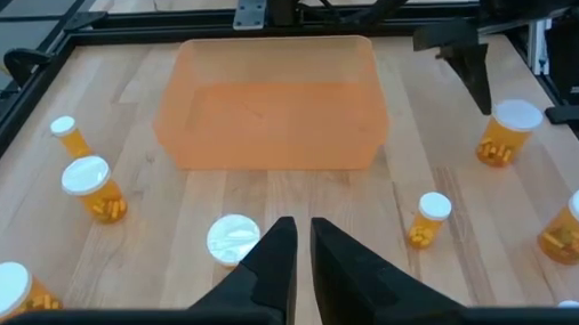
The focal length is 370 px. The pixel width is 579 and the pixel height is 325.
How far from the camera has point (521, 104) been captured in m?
0.402

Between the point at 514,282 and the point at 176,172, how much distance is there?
0.364 metres

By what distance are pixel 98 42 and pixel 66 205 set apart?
1.114 feet

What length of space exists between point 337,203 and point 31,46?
250.5 cm

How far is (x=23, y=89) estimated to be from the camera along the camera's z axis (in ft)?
1.676

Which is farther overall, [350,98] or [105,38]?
[105,38]

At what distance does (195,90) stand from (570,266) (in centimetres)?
47.5

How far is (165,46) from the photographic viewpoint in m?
0.609

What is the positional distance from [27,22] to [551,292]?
9.802 feet

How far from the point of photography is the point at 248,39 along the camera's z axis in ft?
1.617

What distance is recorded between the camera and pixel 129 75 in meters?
0.559

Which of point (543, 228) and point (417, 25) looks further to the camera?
point (417, 25)

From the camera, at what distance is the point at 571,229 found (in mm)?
328

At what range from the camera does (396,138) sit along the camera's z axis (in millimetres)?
463

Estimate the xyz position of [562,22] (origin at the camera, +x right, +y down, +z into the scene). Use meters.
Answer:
(0.257, -0.132, 0.363)

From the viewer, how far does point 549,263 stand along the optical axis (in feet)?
1.160

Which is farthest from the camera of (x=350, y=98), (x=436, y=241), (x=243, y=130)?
(x=350, y=98)

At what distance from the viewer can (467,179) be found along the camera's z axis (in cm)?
42.0

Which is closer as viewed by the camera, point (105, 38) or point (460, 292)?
point (460, 292)

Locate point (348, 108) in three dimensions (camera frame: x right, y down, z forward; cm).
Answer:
(7.8, -7.1, 50.0)

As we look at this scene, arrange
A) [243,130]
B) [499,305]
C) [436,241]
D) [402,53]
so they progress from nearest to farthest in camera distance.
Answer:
[499,305] → [436,241] → [243,130] → [402,53]

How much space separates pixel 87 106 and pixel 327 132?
1.122 ft

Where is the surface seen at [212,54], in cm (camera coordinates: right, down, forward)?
(-10.6, -14.9, 50.5)
